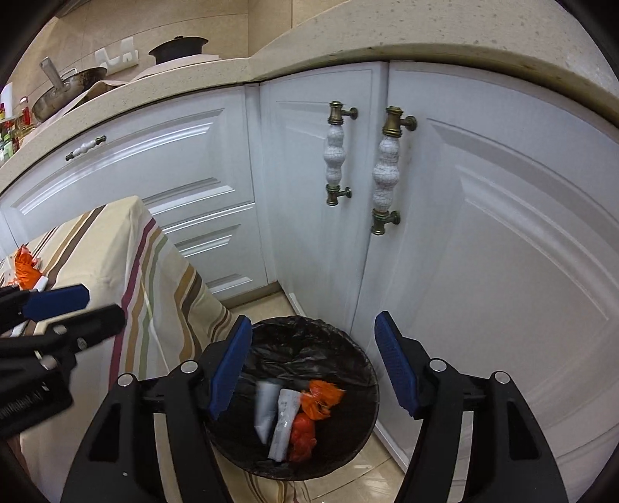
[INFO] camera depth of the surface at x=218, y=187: 0.54 metres
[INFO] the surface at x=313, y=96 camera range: 0.27 metres
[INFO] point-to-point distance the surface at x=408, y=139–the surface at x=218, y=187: 0.49 metres
